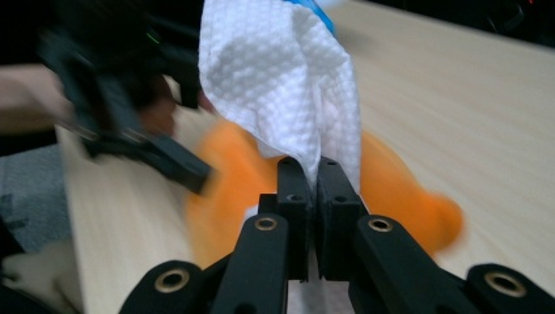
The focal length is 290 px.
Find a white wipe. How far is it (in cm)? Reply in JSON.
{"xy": [276, 66], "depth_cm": 9.7}
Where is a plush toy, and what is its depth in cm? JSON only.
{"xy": [229, 141], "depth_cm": 11.7}
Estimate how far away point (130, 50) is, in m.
0.178
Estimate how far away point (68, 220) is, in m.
1.066
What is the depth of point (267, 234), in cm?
6.4
